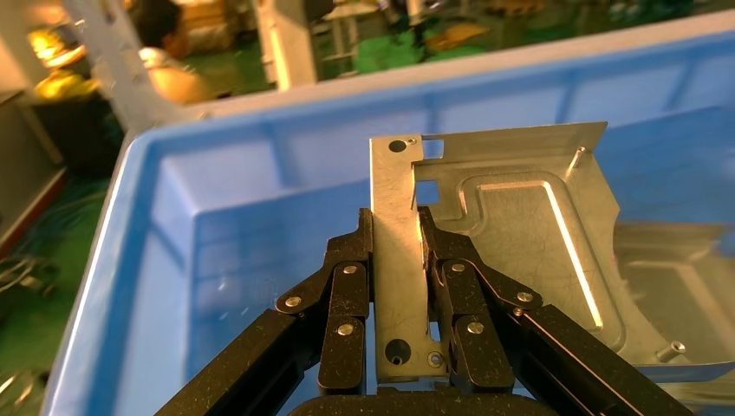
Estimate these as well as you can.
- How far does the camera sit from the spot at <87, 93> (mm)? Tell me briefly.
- 2089 mm, roughly.
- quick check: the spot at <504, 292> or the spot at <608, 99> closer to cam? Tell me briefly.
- Should be the spot at <504, 292>.
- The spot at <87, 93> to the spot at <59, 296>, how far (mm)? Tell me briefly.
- roughly 1157 mm
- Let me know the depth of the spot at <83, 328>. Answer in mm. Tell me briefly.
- About 162 mm from the camera.
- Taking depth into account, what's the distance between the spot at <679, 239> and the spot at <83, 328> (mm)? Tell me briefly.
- About 351 mm.
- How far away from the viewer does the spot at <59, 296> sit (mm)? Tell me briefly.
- Around 1627 mm.
